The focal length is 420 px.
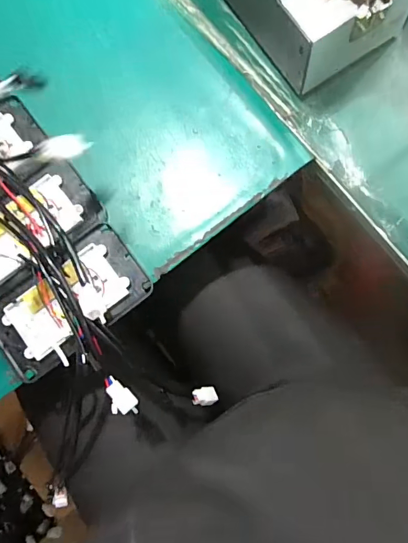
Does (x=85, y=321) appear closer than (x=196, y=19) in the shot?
Yes

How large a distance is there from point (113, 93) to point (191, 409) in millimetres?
371

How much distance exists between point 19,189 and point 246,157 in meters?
0.230

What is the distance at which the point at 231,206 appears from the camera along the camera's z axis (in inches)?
16.26

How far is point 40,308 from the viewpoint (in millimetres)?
409

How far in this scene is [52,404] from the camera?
0.455 metres

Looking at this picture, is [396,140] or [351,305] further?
[351,305]

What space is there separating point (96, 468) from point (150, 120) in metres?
0.379

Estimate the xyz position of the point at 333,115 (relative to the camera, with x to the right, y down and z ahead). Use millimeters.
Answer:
(132, -157, 423)

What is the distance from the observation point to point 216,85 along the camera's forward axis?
43.7cm

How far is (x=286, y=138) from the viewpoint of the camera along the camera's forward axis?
417 millimetres

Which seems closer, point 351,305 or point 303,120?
point 303,120

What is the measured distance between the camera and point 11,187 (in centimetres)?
42.9

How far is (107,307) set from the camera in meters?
0.392

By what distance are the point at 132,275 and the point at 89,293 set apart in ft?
0.144

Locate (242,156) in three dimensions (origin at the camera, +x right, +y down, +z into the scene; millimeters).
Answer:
(39, -115, 421)

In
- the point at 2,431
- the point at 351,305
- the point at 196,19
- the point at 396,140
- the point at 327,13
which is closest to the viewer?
the point at 327,13

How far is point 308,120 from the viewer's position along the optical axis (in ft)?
1.379

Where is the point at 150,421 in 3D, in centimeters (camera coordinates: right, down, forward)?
(-6.2, 17.6, 48.3)

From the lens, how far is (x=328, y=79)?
0.427 m

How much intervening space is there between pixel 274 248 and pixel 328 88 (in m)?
0.638

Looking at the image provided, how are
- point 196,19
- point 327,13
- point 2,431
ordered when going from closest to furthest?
point 327,13 < point 196,19 < point 2,431

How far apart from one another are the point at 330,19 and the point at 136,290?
11.52 inches
